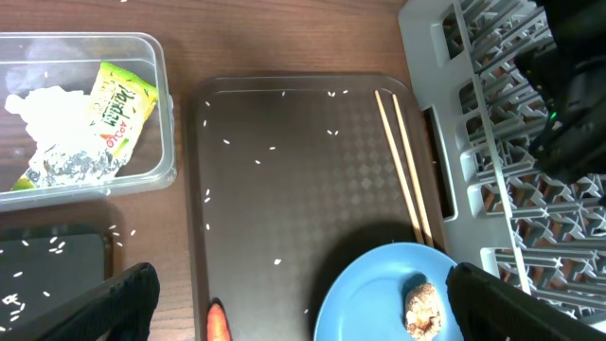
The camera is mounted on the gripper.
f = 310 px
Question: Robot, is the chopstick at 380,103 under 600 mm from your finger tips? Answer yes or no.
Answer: Yes.

